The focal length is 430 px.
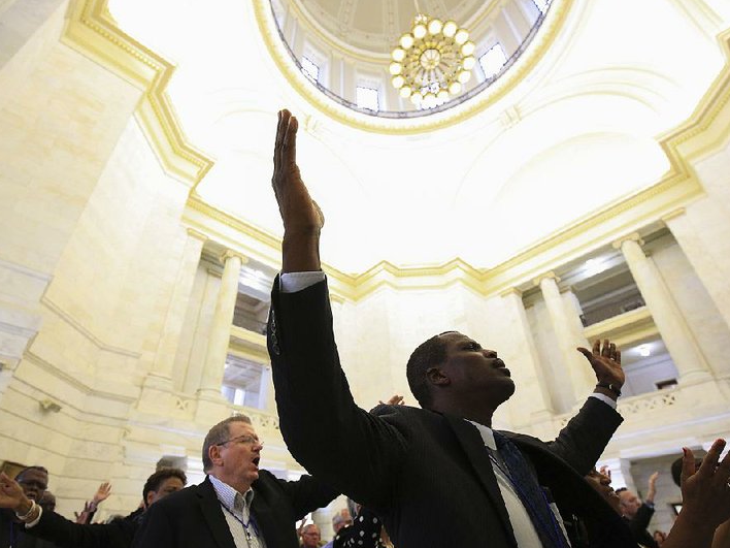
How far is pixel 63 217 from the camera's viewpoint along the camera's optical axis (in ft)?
19.7

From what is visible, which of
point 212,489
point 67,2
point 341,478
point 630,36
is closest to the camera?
point 341,478

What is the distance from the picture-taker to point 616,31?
38.9ft

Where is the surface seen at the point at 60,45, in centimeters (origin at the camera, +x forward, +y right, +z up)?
(735, -513, 384)

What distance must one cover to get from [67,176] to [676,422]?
12.3 m

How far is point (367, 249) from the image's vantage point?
15.9 m

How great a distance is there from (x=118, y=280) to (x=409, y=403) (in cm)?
785

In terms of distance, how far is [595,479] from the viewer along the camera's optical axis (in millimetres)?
3092

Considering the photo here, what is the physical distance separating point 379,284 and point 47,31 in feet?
32.5

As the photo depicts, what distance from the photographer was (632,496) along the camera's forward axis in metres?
4.80

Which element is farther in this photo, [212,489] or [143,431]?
[143,431]

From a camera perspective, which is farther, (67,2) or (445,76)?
(445,76)

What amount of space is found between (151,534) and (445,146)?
1546cm

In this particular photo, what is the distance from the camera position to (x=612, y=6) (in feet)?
37.8

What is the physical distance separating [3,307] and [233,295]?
22.4 feet

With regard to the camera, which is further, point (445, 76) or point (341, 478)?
point (445, 76)

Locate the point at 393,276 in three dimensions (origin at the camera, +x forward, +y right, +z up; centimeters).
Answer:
(1423, 95, -7)

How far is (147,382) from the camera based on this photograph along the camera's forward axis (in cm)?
844

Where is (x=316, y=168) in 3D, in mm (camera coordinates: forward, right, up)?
(15531, -1751, 3784)

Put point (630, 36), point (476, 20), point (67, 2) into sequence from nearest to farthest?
point (67, 2), point (630, 36), point (476, 20)

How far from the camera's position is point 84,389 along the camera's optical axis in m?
6.93

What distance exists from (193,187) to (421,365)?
412 inches

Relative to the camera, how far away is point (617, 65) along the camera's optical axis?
40.7 ft
